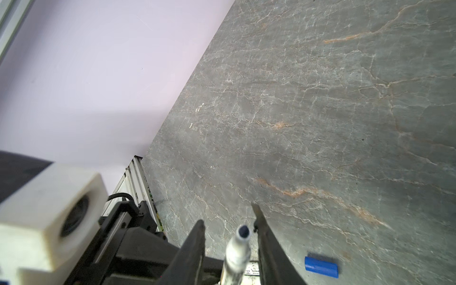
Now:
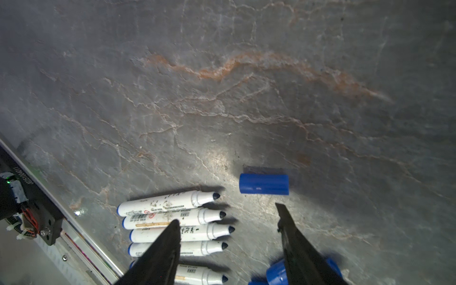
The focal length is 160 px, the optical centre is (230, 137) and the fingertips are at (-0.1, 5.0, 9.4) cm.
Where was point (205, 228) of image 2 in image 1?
out of view
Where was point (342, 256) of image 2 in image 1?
out of view
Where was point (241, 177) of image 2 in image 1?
[305, 259]
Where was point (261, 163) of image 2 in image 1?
[319, 253]
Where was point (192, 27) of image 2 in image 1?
[281, 170]
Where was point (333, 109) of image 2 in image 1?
[360, 227]
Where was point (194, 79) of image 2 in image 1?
[280, 194]
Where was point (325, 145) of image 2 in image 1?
[358, 248]
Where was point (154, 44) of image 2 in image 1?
[261, 173]
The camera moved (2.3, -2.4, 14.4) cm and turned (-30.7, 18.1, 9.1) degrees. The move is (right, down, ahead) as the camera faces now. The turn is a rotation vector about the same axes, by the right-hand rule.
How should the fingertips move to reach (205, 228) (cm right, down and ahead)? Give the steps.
In image 1: out of view, so can't triangulate
Depth ~ 13.8 cm
Right of the camera ~ -2.2 cm
Down from the camera ~ 7.4 cm
Offset = (right, down, depth) - fingertips = (-2.2, 7.4, 13.8) - (-0.1, 5.0, 9.4) = (-2.1, 2.4, 4.4) cm
Between the fingers? no
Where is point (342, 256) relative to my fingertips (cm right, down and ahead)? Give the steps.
In image 1: out of view, so can't triangulate
Depth ~ 11.2 cm
Right of the camera ~ 7.8 cm
Down from the camera ~ 7.9 cm
Offset = (right, down, depth) - fingertips = (7.8, 7.9, 11.2) - (-0.1, 5.0, 9.4) = (7.9, 2.9, 1.8) cm
Between the fingers? no
